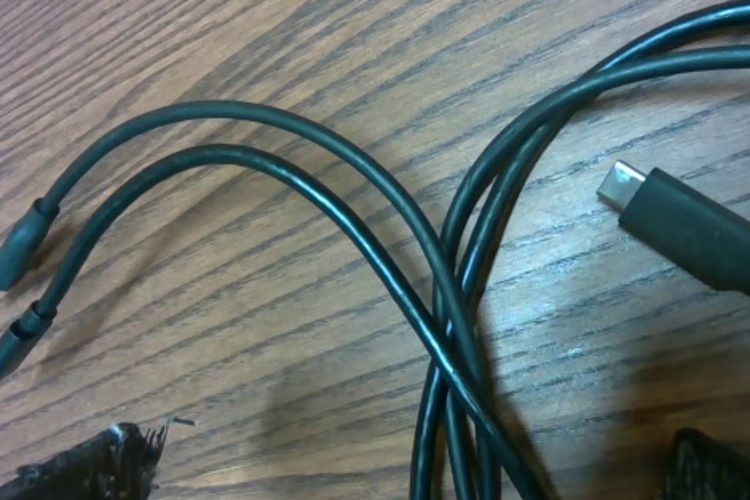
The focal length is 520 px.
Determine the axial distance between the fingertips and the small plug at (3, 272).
About 0.064 m.
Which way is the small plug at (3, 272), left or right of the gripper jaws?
Going by the photo, left.
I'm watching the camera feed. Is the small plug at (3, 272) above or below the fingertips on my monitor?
In the image, the small plug at (3, 272) is above the fingertips.
